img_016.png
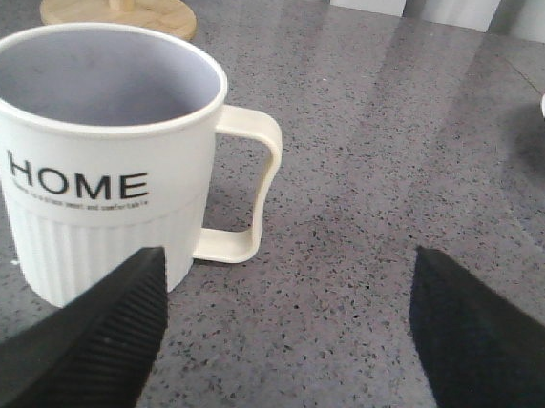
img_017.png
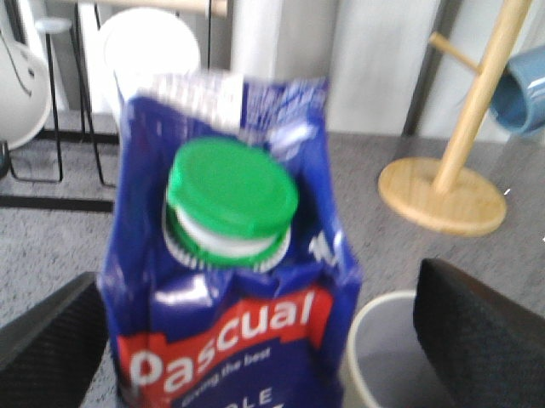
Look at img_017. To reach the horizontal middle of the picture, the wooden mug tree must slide left.
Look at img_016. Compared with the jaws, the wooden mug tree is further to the left in the image.
